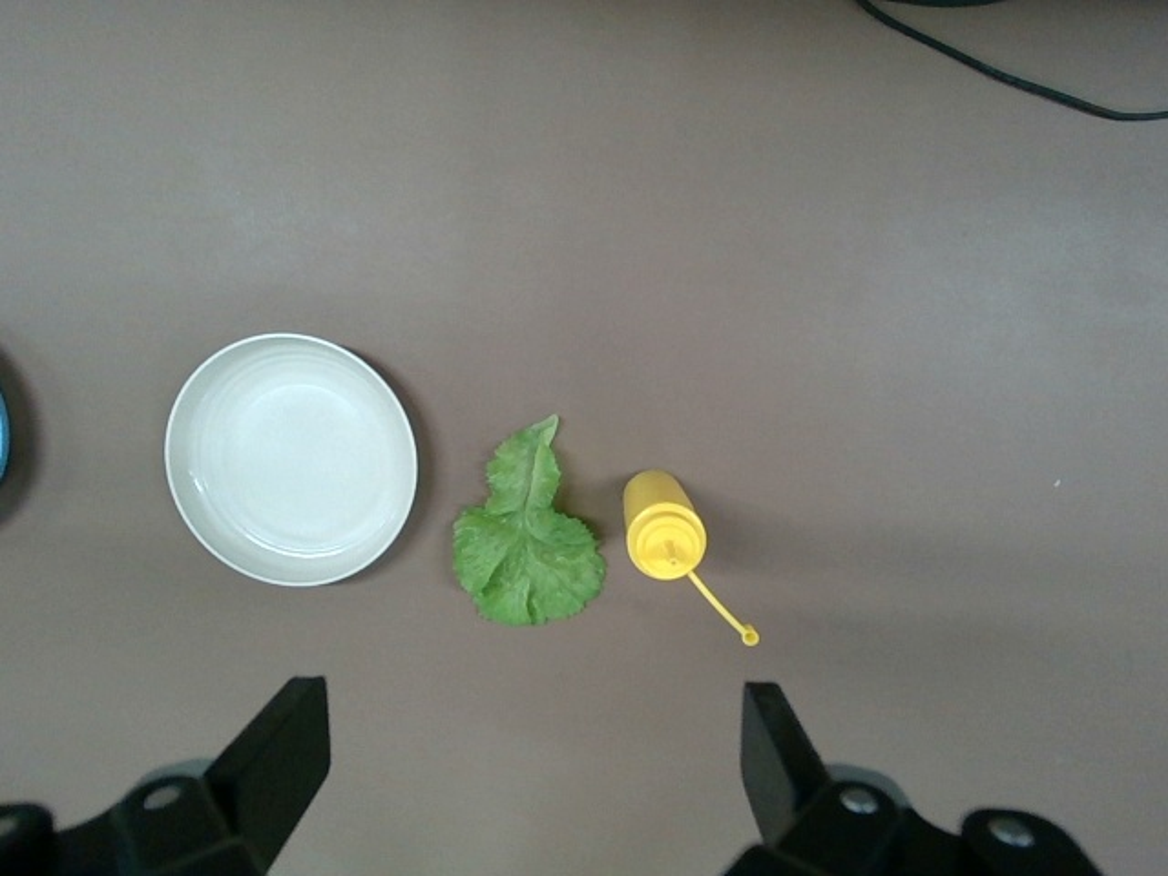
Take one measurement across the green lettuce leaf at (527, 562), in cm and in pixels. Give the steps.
True span ≈ 14.0 cm
Endpoints: (494, 457), (547, 621)
Apparent span = √((547 - 494)² + (621 - 457)²) = 172 px
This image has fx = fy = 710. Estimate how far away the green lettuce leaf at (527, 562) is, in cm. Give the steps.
Depth = focal length × true span / apparent span = 710 × 14.0 / 172 = 57.8 cm
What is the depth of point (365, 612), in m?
0.58
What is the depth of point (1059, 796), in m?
0.58
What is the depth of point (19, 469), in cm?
57.8
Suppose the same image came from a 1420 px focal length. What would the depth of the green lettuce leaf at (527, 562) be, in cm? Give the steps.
Depth = focal length × true span / apparent span = 1420 × 14.0 / 172 = 115.6 cm
